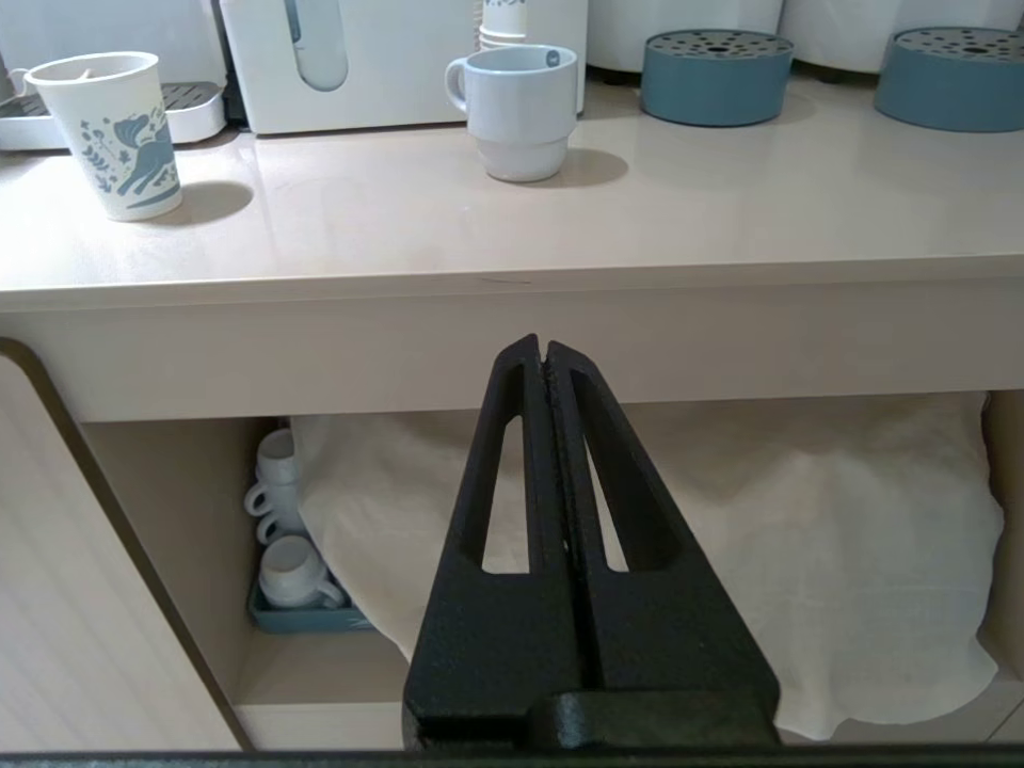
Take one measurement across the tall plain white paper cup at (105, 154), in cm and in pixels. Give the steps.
Real size ≈ 11.0 cm
Edges: (89, 54), (117, 220)
Apparent size = √((117 - 89)² + (220 - 54)²) = 168 px
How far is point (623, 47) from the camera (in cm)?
63.4
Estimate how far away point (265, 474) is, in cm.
75.2
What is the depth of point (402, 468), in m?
0.70
